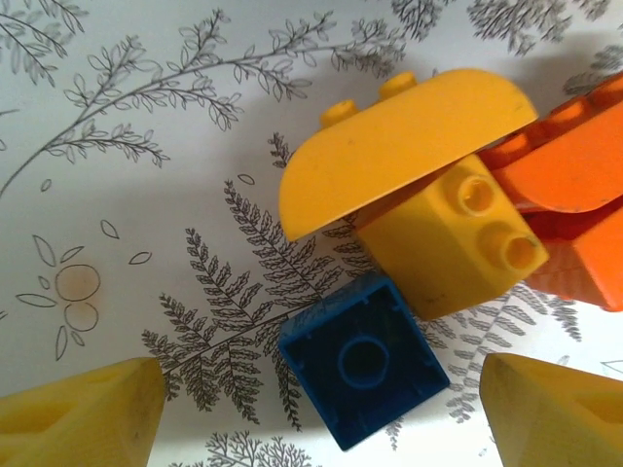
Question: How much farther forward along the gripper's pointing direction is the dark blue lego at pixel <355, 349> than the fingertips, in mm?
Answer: 5 millimetres.

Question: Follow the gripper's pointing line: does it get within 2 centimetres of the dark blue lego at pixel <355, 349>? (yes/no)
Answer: Yes.

